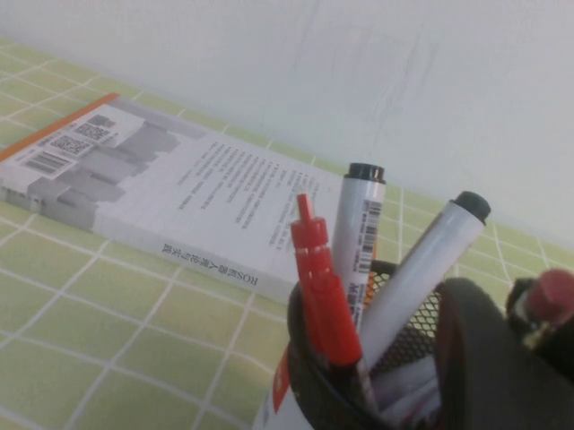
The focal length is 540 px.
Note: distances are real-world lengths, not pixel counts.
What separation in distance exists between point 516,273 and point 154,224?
1.018ft

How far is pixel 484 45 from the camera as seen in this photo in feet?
1.600

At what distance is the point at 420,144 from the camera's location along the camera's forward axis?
541 millimetres

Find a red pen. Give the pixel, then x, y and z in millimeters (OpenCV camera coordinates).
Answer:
(322, 287), at (13, 20, 161)

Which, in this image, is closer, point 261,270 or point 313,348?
point 313,348

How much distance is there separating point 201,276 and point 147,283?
3.5 cm

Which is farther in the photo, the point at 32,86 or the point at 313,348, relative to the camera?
the point at 32,86

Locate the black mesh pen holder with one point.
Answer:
(314, 377)

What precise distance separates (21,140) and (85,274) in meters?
0.134

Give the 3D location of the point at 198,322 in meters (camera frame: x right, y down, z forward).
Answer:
(-0.045, 0.056, 0.301)

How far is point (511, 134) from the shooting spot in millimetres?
519

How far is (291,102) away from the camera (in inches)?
21.64

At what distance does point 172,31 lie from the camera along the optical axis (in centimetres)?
54.3

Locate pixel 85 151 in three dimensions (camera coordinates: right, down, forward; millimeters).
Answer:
(-140, -50, 394)

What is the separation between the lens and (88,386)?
24.6 cm

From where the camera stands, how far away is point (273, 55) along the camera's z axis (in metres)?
0.533

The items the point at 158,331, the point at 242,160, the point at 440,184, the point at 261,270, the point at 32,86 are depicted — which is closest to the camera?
the point at 158,331

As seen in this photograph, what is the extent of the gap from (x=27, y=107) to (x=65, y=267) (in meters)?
0.220

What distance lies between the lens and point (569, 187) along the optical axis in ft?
1.740
